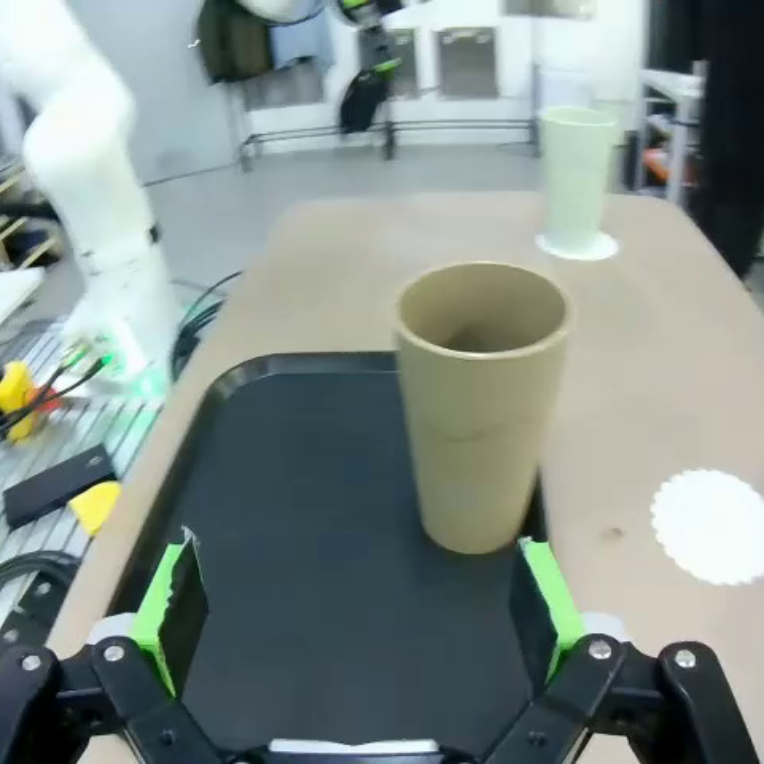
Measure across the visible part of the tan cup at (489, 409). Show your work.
Actual span ≈ 7.3 cm
Edges: (403, 391), (548, 422)
Span in the image = √((548 − 403)² + (422 − 391)²) = 148 px
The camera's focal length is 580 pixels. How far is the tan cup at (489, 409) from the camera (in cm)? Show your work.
Depth = focal length × actual span ÷ span in the image = 580 × 7.3 ÷ 148 = 28.6 cm
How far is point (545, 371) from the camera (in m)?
0.242
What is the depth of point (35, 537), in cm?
57.2
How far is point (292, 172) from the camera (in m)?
3.632
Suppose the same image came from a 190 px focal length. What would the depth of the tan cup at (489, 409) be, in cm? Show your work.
Depth = focal length × actual span ÷ span in the image = 190 × 7.3 ÷ 148 = 9.4 cm
